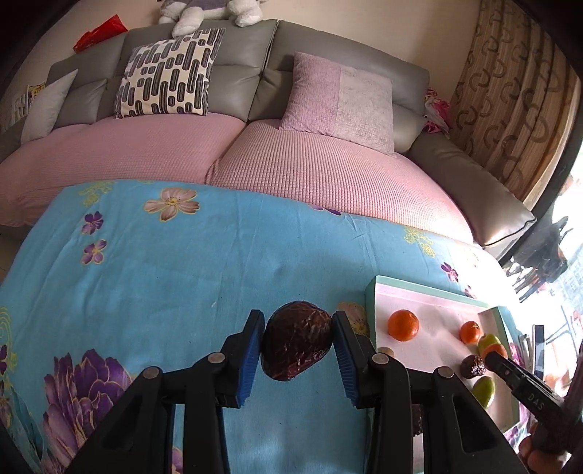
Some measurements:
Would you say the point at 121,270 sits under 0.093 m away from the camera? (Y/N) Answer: N.
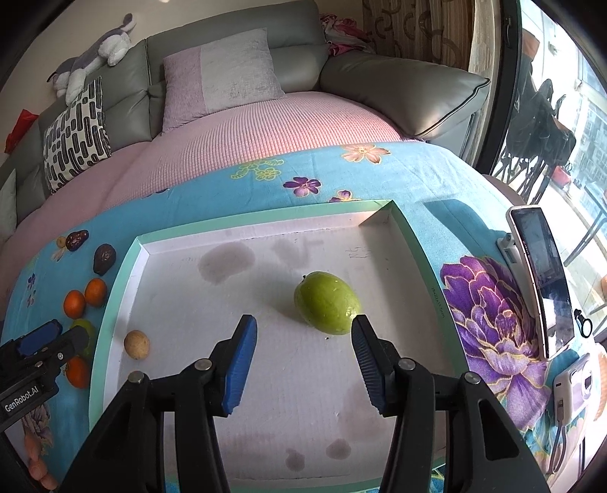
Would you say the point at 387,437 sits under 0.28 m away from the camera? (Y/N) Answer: Y.
